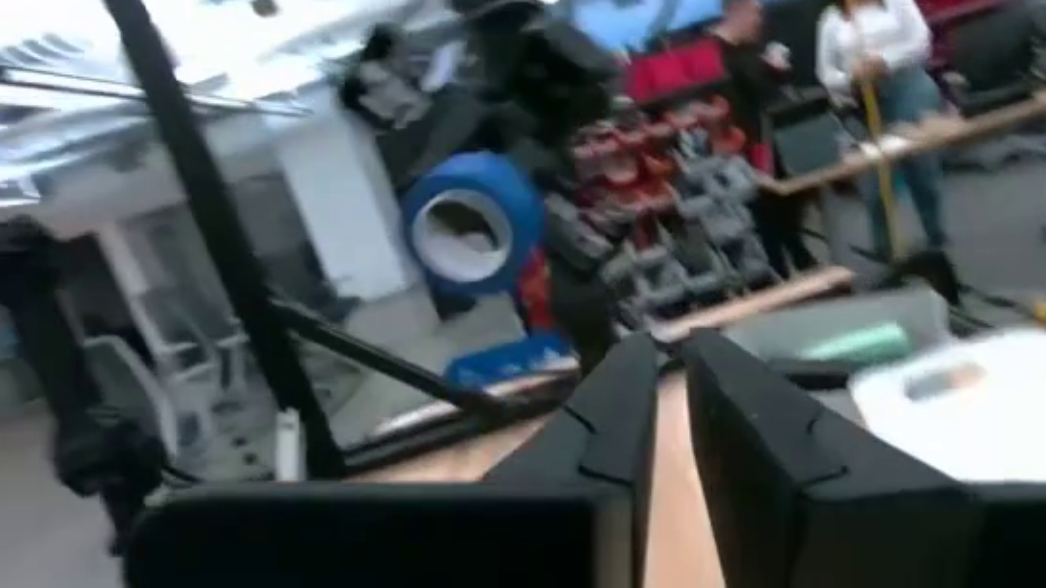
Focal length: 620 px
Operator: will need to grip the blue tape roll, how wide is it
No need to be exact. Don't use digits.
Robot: Six centimetres
